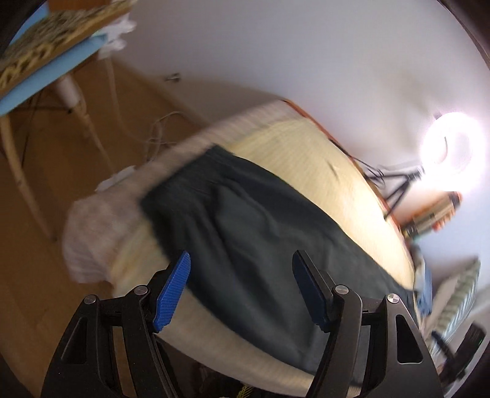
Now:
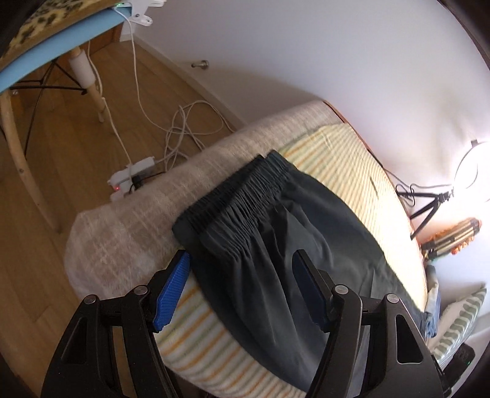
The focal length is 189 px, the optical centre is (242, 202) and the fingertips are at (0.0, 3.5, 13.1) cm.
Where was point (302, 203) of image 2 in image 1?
[240, 180]
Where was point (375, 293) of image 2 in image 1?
[334, 262]
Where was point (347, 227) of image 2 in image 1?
[287, 199]
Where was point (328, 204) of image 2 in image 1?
[265, 180]
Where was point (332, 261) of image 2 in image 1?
[276, 230]
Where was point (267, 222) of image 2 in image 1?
[207, 194]
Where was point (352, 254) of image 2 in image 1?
[301, 225]
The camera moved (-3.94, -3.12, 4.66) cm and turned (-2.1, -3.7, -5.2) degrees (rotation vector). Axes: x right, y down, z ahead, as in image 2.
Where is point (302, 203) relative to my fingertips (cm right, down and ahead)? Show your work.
In image 1: (240, 180)
Lens distortion: small
Without the rotation = (240, 180) rotated by (2.1, 3.7, 5.2) degrees = (255, 173)
Shift in x = 255 − 302 = -47 px
Pixels from centre = 255 − 242 = 13 px
Depth = (focal length × move right − pixels from centre × move ahead) / shift = (189 × (-3.94) − 13 × 4.66) / (-47) = (-744.66 − 60.58) / (-47) = -805.24 / (-47) = 17.1 cm
Right of the camera ≈ 5.6 cm
Down from the camera ≈ 0.1 cm
From the fingertips = (right, down, depth) − fingertips = (5.6, 0.1, 17.1) − (0.0, 3.5, 13.1) = (5.6, -3.4, 4.0) cm
Would the fingertips close on that exact spot? no
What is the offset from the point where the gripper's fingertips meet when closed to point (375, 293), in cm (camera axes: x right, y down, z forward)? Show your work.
In image 1: (334, 262)
Lens distortion: too large to triangulate
Estimated depth ≈ 18.3 cm
Right of the camera ≈ 17.5 cm
Down from the camera ≈ 12.0 cm
From the fingertips = (right, down, depth) − fingertips = (17.5, 12.0, 18.3) − (0.0, 3.5, 13.1) = (17.5, 8.5, 5.2) cm
Would the fingertips close on that exact spot? no
